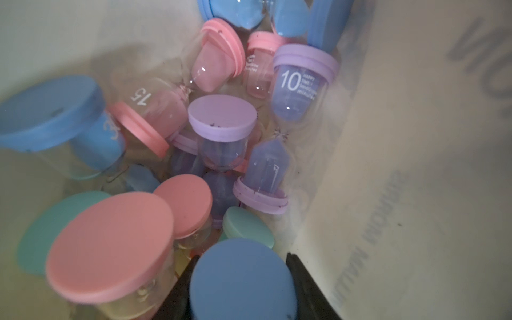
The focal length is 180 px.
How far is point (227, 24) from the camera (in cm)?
11.2
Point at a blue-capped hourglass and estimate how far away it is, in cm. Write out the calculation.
Position in the image: (242, 282)
Opposite edges: (191, 279), (292, 279)
Span in pixels = 292 - 191 = 101 px
Real span ≈ 4.0 cm
Depth = focal length · real span / span in pixels = 180 · 4.0 / 101 = 7.1 cm
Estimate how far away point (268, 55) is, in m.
0.11
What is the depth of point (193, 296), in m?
0.06
